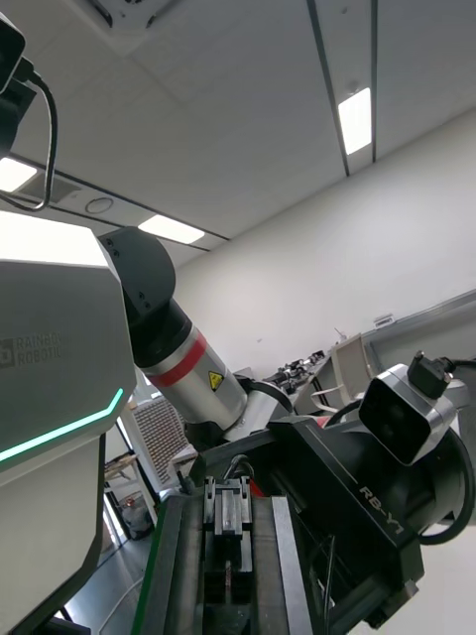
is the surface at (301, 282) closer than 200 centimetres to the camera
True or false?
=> False.
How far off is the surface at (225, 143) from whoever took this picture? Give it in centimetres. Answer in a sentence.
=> Measured from the camera, the surface at (225, 143) is 304.6 centimetres away.
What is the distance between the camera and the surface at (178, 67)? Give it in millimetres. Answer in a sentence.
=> Relative to the camera, the surface at (178, 67) sits at a depth of 2124 millimetres.
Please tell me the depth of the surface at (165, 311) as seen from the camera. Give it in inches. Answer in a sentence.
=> The surface at (165, 311) is at a depth of 17.8 inches.
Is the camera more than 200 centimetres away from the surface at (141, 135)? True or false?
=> True.
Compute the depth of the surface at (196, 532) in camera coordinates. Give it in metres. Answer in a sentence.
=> The z-distance from the camera to the surface at (196, 532) is 0.093 metres.
